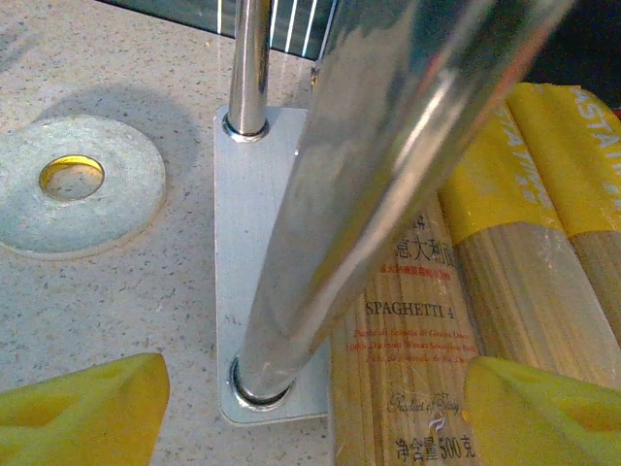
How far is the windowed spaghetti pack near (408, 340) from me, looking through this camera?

17.1 centimetres from the camera.

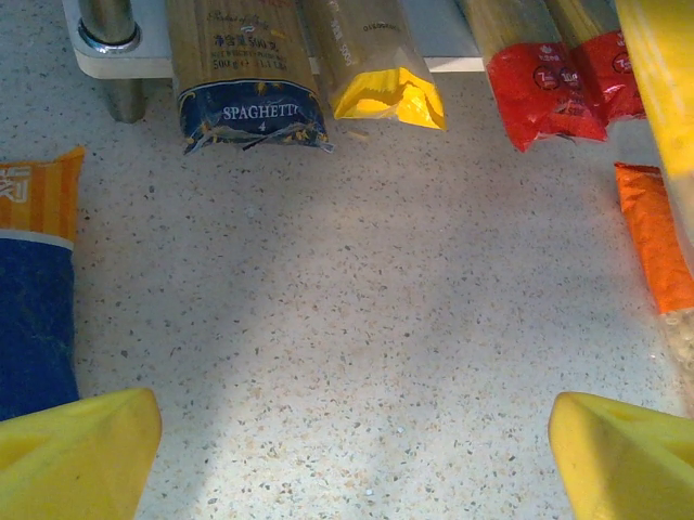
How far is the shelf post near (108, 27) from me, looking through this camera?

21.9 centimetres from the camera.

